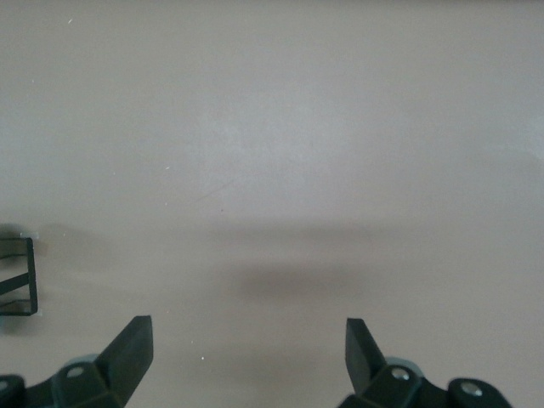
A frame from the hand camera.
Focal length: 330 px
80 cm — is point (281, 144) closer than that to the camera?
Yes

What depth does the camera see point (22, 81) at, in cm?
52.5 cm

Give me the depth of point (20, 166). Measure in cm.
53.7 cm

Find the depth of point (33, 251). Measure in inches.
21.6 in

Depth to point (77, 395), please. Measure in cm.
9.6 cm

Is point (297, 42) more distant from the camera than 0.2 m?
Yes

